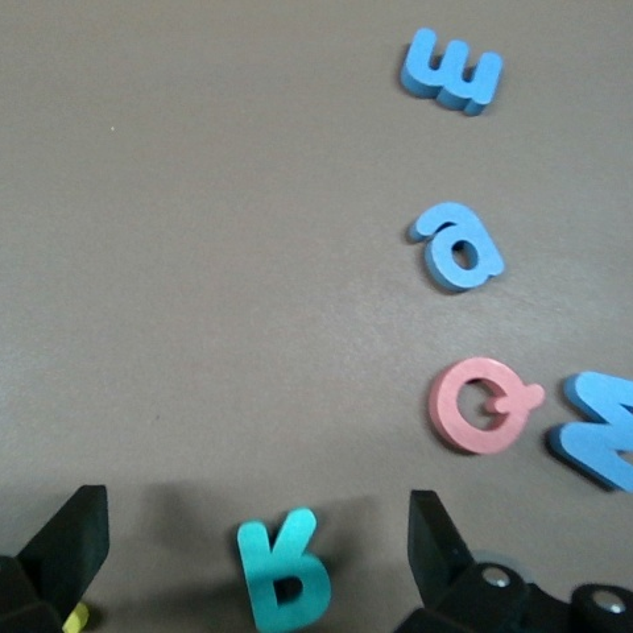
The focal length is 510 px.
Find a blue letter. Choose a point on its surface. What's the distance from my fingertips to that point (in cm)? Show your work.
Where the fingertips would meet: pixel (259, 515), depth ≈ 16.4 cm
Blue letter: pixel (268, 566), depth ≈ 15.9 cm
Forward = object depth − fingertip depth = 15.9 − 16.4 = -0.5 cm
Right of the fingertips ≈ 0.3 cm
Down from the fingertips ≈ 1.4 cm
Distance = √(forward² + right² + down²) = √((-0.5)² + 0.3² + 1.4²) = 1.5 cm
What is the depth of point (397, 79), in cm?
20.3
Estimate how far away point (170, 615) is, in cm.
16.0
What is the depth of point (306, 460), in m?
0.173
